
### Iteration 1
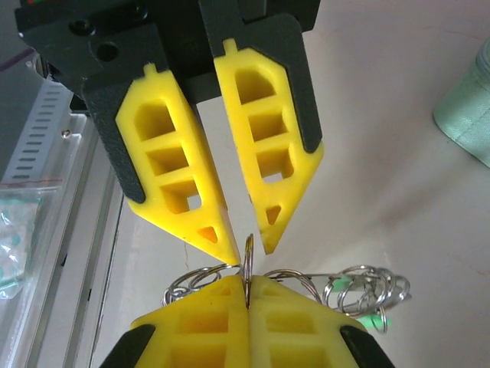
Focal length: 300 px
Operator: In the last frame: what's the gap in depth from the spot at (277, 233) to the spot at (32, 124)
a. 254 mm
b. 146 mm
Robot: a
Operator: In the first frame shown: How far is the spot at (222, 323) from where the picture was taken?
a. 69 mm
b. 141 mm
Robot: a

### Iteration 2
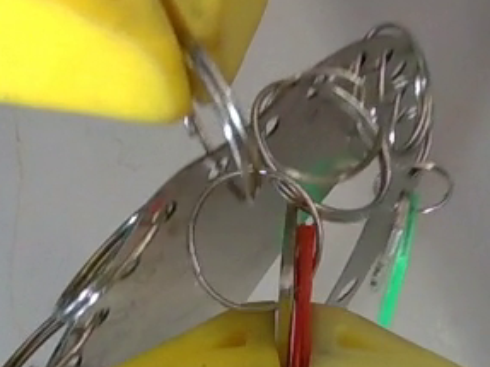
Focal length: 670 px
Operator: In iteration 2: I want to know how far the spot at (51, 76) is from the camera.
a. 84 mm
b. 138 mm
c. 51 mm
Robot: a
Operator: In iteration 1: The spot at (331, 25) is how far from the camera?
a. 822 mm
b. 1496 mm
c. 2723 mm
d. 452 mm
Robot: d
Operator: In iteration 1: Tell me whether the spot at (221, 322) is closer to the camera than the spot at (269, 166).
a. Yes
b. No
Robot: a
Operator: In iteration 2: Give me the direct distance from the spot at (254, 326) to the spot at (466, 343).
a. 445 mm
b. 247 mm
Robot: b
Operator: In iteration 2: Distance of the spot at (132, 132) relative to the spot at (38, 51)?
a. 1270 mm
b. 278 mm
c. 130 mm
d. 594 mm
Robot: b
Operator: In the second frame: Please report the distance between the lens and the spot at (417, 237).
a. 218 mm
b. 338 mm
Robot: b
